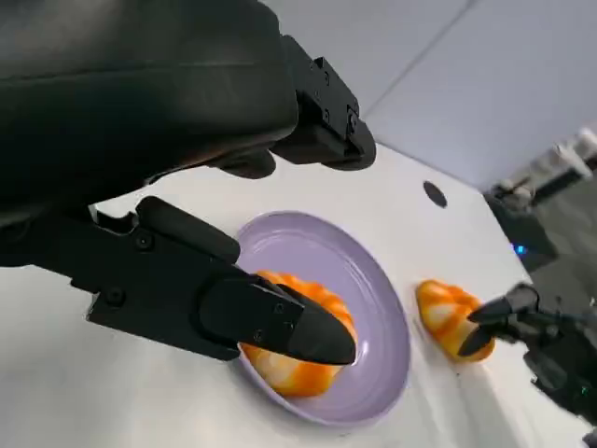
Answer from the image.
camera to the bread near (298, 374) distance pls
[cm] Around 25.5 centimeters
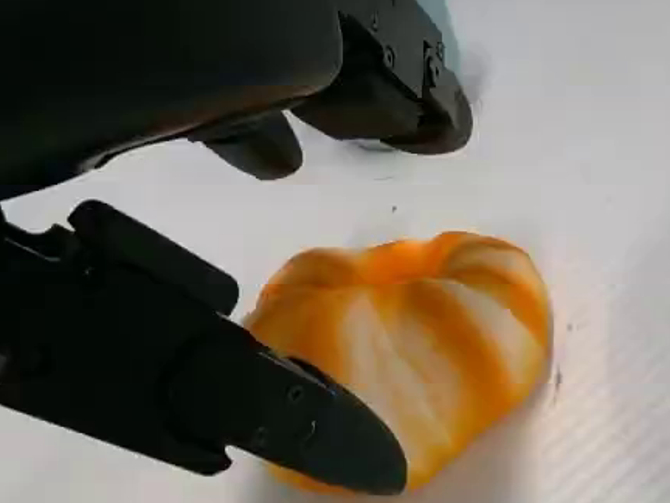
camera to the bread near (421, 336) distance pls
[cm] Around 17.0 centimeters
